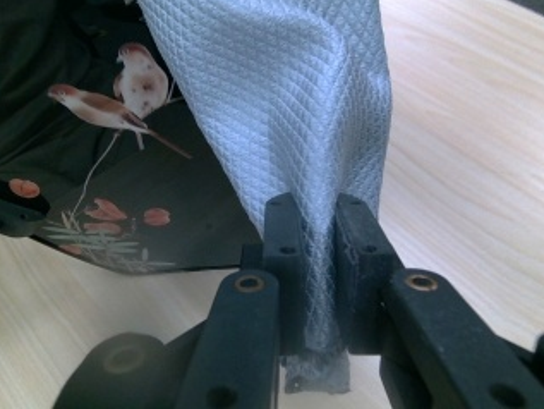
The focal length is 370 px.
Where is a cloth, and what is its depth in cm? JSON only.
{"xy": [275, 59], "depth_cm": 10.3}
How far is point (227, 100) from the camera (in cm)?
11.2
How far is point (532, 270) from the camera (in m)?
0.274
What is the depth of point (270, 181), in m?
0.112
